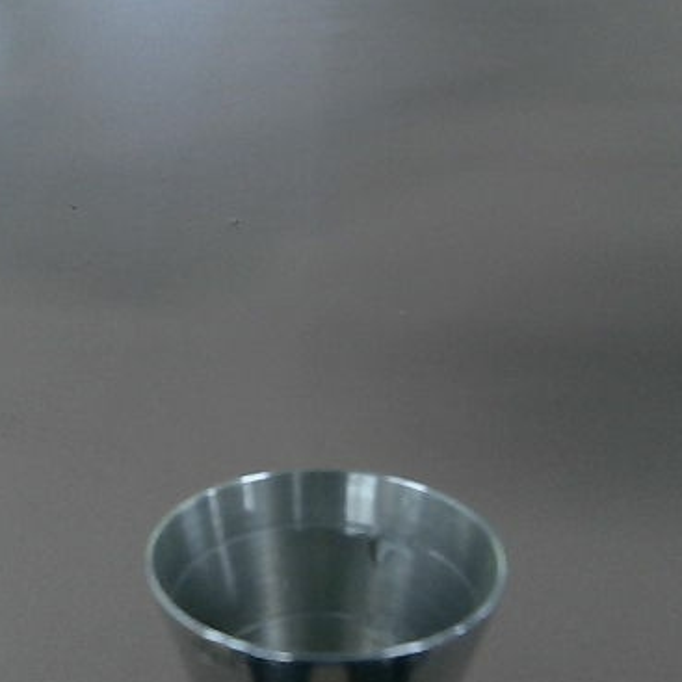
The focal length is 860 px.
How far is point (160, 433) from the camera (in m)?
0.37
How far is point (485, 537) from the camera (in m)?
0.12
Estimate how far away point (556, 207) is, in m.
0.47
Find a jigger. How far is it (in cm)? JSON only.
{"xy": [327, 599], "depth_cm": 14.6}
